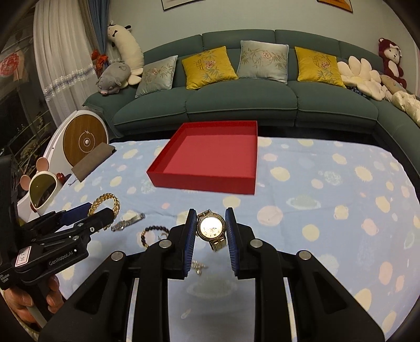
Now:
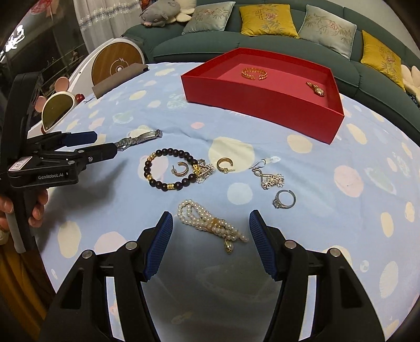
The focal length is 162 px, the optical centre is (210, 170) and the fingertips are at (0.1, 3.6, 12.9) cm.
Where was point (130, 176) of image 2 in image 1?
[134, 247]
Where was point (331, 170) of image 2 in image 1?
[255, 213]
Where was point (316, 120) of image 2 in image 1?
[238, 185]
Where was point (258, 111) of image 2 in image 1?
[201, 187]
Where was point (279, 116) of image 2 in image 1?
[215, 188]
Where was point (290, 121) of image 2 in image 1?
[223, 188]
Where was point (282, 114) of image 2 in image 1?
[216, 187]
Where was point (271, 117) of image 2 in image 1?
[210, 188]
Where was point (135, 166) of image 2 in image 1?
[135, 240]
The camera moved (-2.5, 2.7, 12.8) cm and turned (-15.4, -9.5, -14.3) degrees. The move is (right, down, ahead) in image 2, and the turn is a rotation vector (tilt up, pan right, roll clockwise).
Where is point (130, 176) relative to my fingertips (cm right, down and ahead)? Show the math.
Match in image 1: (134, 247)
Lens distortion: too large to triangulate
Estimated depth ≈ 17.9 cm
Right of the camera ≈ -9.6 cm
Down from the camera ≈ 0.8 cm
From the fingertips = (right, down, depth) − fingertips = (-9.6, 0.8, 17.9) − (0.1, 3.6, 12.9) = (-9.7, -2.8, 5.0) cm
Between the fingers? no
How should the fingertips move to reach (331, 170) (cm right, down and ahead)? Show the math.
Match in image 1: (255, 213)
Lens distortion: too large to triangulate
Estimated depth ≈ 14.9 cm
Right of the camera ≈ 14.1 cm
Down from the camera ≈ 0.0 cm
From the fingertips = (right, down, depth) − fingertips = (14.1, 0.0, 14.9) − (0.1, 3.6, 12.9) = (14.0, -3.6, 2.0) cm
Between the fingers? no
